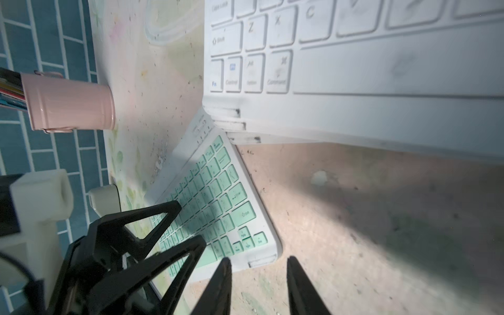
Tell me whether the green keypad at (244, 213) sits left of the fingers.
yes
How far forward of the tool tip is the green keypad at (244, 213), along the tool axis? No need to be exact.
6 cm
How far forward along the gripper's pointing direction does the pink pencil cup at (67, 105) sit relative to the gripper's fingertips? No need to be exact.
26 cm
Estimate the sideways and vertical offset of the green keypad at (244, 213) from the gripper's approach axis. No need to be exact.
left: 1 cm and down: 2 cm
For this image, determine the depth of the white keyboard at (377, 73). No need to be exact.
7 cm
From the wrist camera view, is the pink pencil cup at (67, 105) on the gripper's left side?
yes
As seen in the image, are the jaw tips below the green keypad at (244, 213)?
yes
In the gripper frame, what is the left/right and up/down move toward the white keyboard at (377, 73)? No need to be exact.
right: 5 cm and up: 9 cm
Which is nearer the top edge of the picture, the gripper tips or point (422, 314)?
the gripper tips
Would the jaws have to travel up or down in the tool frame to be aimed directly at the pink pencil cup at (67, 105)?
up
